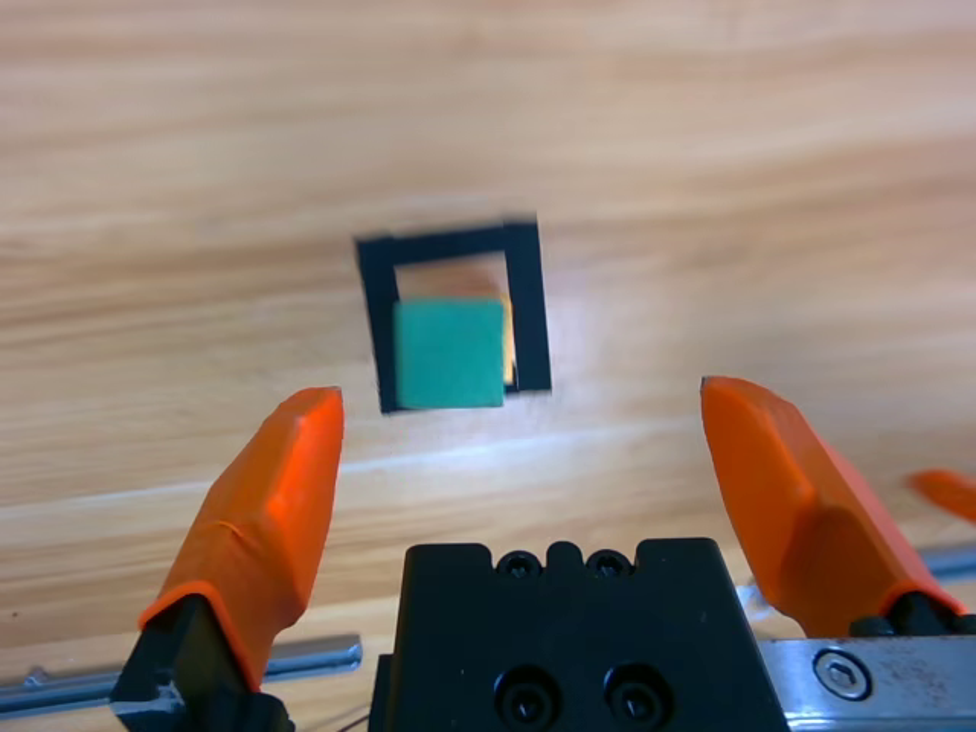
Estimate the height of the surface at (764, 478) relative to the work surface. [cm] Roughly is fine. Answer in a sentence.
Measured up from the work surface, the surface at (764, 478) is at 25 cm.
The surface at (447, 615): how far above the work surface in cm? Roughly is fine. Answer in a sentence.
Measured up from the work surface, the surface at (447, 615) is at 28 cm.
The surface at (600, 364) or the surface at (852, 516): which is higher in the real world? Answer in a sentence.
The one that's higher is the surface at (852, 516).
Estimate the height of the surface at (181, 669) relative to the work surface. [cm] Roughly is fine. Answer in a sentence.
The surface at (181, 669) is 28 cm above the work surface.
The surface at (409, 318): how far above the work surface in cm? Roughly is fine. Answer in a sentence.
Relative to the work surface, the height of the surface at (409, 318) is 6 cm.
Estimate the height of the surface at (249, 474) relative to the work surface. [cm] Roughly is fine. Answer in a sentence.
Relative to the work surface, the height of the surface at (249, 474) is 25 cm.
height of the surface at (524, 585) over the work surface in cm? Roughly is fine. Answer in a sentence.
Relative to the work surface, the height of the surface at (524, 585) is 28 cm.
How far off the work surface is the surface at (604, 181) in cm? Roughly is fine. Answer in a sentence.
The surface at (604, 181) is 0 cm above the work surface.
